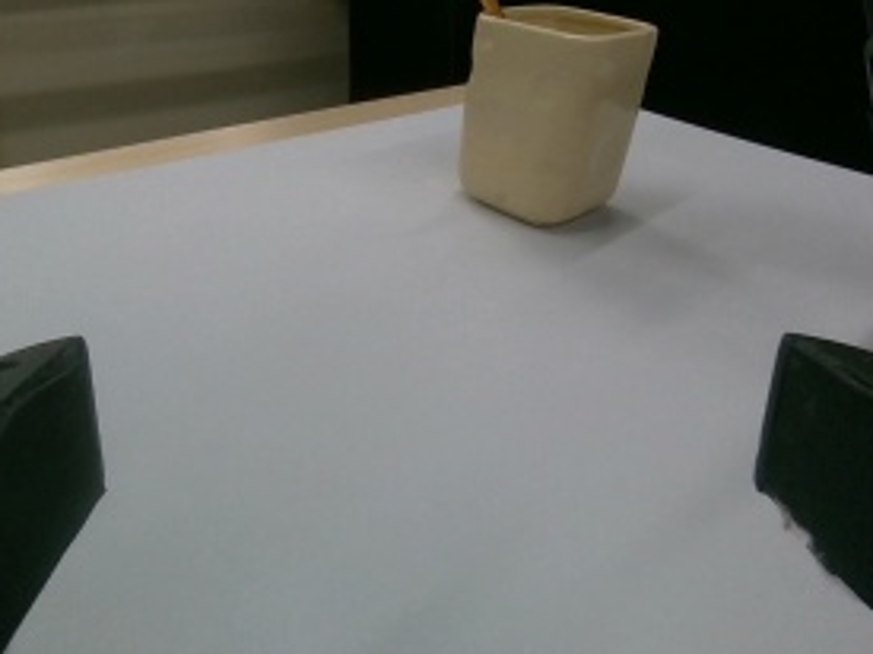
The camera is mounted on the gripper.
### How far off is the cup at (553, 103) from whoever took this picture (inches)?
14.4 inches.

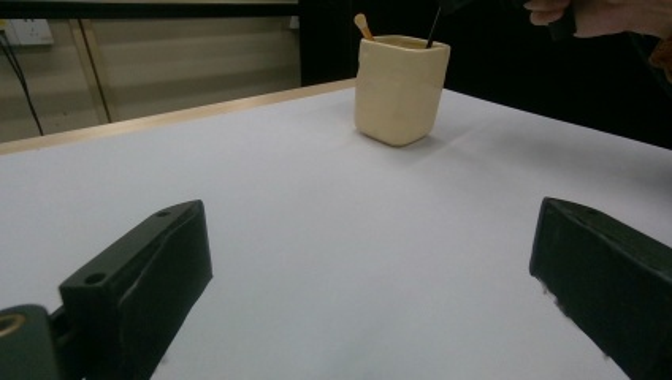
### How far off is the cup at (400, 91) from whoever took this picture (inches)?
14.3 inches.

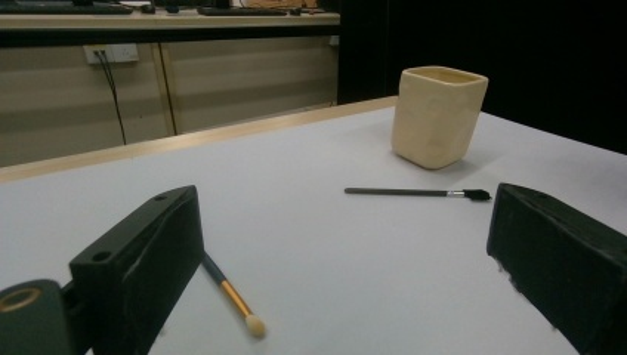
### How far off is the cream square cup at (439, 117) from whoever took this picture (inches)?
14.3 inches.

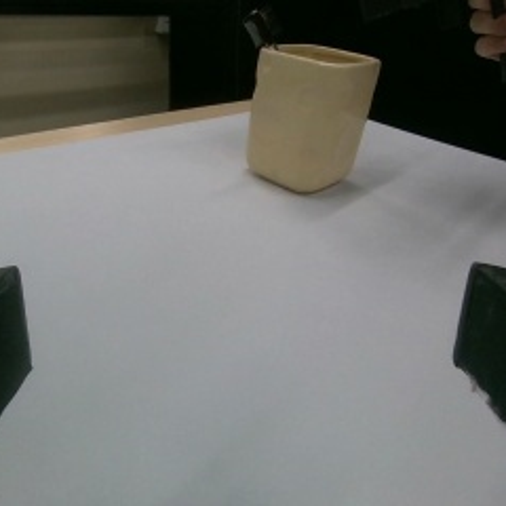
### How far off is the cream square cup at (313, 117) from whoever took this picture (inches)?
14.1 inches.

